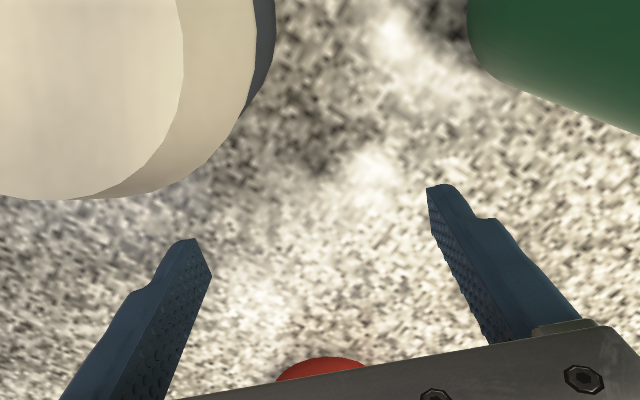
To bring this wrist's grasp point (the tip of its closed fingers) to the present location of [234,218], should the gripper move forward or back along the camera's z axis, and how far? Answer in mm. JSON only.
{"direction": "forward", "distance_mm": 29}

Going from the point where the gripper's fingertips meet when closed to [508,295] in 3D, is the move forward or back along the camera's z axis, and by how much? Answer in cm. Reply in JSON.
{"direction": "back", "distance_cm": 6.6}

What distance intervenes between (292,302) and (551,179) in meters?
0.14

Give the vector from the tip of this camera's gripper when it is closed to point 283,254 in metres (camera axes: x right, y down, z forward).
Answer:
(-0.015, 0.013, 0.038)

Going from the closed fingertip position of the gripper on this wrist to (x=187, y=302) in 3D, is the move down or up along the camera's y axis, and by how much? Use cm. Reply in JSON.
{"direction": "down", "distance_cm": 2.2}

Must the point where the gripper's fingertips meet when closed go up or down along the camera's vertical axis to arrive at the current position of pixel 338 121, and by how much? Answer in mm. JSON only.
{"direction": "up", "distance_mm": 46}

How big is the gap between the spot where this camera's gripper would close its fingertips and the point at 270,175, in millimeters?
37

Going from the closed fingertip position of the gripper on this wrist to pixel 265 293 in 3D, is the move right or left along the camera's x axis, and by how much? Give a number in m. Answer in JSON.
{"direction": "left", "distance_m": 0.026}

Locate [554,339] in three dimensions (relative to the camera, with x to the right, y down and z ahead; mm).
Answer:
(37, 22, 61)

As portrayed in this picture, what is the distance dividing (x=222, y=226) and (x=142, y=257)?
0.04 m

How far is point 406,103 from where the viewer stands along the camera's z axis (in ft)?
0.52

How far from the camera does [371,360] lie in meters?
0.22

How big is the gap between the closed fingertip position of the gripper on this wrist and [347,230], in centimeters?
3.6

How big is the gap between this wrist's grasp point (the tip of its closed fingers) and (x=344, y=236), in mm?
37

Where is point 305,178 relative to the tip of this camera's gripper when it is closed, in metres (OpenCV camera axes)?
(-0.004, -0.023, 0.020)

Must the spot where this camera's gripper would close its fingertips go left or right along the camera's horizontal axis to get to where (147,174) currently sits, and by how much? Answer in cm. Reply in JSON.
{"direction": "left", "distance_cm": 3.7}

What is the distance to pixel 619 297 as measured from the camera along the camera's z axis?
20.5cm

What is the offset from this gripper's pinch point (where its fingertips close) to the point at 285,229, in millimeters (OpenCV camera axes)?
(-14, 1, 31)

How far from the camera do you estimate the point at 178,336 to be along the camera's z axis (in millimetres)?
125

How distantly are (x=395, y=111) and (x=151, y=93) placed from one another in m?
0.11
